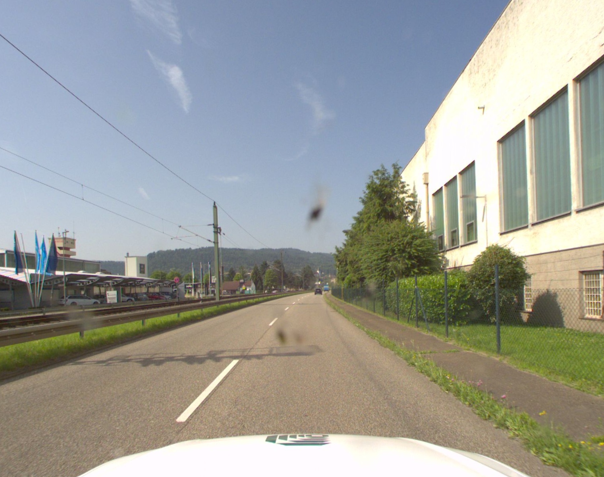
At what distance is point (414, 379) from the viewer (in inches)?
246

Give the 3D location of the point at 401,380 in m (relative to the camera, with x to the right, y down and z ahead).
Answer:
(1.62, 2.31, 6.12)

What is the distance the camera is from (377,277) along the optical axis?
20.8 m

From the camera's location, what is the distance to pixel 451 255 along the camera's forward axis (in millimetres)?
22671

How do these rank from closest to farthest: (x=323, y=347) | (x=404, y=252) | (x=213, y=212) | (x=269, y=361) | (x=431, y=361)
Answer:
1. (x=431, y=361)
2. (x=269, y=361)
3. (x=323, y=347)
4. (x=404, y=252)
5. (x=213, y=212)

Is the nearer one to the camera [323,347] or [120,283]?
[323,347]

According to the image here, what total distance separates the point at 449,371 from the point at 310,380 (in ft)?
7.55

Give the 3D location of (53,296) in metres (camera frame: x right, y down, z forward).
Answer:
(-29.44, 6.87, 44.27)

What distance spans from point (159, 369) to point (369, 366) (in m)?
4.06

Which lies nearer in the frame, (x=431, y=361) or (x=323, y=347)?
(x=431, y=361)

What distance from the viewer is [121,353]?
29.3 ft

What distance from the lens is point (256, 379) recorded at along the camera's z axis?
252 inches

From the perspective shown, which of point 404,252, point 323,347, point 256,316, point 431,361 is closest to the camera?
point 431,361

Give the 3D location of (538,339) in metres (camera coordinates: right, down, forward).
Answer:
(5.65, 2.41, 9.13)

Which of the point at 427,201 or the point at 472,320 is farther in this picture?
the point at 427,201

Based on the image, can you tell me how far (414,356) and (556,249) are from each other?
8.21 m

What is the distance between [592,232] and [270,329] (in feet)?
34.4

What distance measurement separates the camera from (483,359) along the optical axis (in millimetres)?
7223

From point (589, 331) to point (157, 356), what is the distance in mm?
11442

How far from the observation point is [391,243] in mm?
20369

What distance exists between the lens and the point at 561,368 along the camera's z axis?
6026mm

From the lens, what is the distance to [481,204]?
18766 millimetres

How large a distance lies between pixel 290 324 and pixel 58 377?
10638mm
